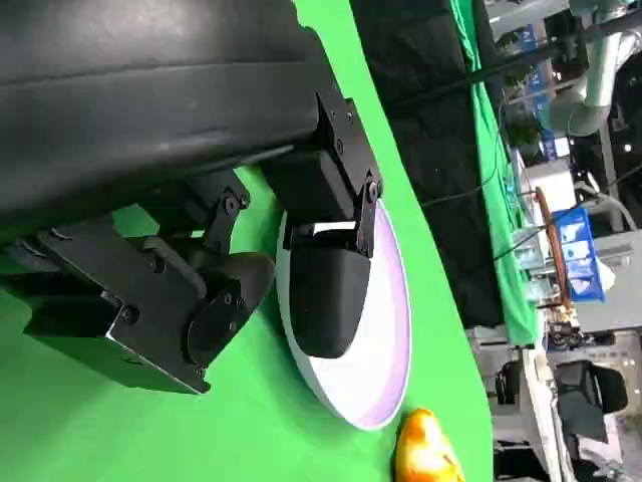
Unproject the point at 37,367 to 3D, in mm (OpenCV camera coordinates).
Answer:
(-91, 40, 123)

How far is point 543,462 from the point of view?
1.172m

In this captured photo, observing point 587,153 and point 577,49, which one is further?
point 587,153

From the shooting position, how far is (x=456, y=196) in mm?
892

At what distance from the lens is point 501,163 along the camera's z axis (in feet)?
3.165

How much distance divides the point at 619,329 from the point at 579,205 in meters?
0.492

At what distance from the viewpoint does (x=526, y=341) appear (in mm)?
970

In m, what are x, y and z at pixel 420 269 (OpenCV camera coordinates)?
(0.122, 0.035, 0.513)

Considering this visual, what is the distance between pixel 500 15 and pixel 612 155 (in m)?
4.721

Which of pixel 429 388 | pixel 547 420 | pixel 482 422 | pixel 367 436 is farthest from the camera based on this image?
pixel 547 420

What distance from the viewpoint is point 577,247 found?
934mm

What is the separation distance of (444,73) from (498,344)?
68.5 centimetres

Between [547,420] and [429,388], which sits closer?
[429,388]

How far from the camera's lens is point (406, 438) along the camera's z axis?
337 millimetres

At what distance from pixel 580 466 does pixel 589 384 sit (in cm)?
50.6

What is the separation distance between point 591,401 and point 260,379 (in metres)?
2.902

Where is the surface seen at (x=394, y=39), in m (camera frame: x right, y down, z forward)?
(0.141, -0.421, 0.812)

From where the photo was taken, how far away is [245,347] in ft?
0.678

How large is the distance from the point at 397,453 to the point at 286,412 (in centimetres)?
16.2

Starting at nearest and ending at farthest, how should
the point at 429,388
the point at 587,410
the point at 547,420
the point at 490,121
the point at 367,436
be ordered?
the point at 367,436 < the point at 429,388 < the point at 490,121 < the point at 547,420 < the point at 587,410

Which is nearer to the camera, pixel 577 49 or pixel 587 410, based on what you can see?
pixel 577 49

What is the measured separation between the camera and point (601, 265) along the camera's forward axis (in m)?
0.972

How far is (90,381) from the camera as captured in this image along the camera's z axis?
0.136 m
